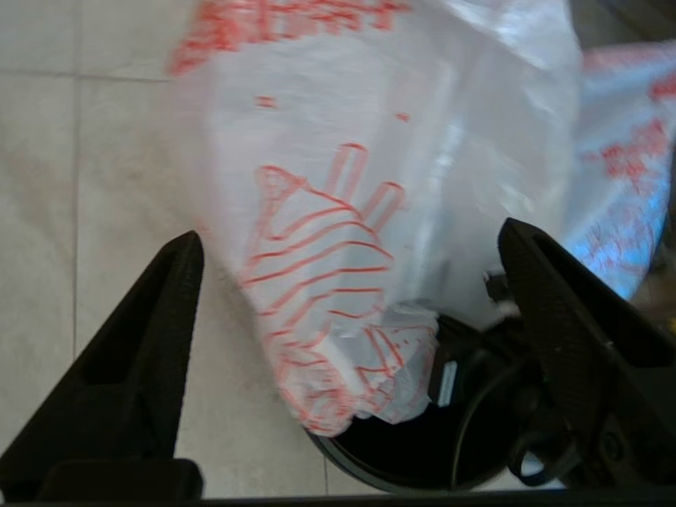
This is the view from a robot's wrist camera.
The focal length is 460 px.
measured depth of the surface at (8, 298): 52.8 centimetres
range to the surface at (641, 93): 54.5 centimetres
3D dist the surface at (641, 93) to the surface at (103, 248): 66.8 centimetres
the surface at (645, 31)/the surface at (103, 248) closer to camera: The surface at (103, 248)
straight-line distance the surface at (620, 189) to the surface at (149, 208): 59.2 centimetres
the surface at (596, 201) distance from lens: 58.3 centimetres
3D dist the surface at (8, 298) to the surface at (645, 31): 116.3 centimetres
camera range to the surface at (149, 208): 60.0 centimetres
